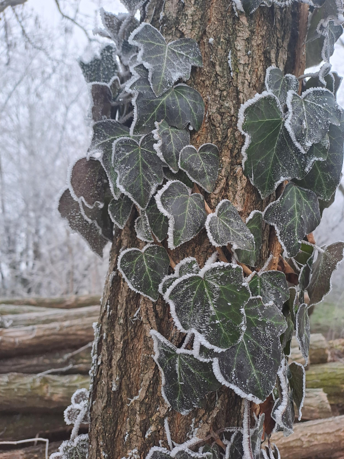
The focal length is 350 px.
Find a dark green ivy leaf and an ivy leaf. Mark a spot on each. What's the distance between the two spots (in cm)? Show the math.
Dark green ivy leaf: pixel (254, 354), depth ≈ 24.4 cm
Ivy leaf: pixel (268, 145), depth ≈ 26.5 cm
Difference in the image plane ≈ 15.3 cm
Depth difference = 26.5 − 24.4 = 2.1 cm
Distance = √(difference in the image plane² + depth difference²) = √(15.3² + 2.1²) = 15.4 cm
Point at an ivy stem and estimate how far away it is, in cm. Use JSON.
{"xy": [218, 248], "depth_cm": 26.6}
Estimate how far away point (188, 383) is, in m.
0.25
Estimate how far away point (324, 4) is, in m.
0.27
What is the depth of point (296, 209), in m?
0.28
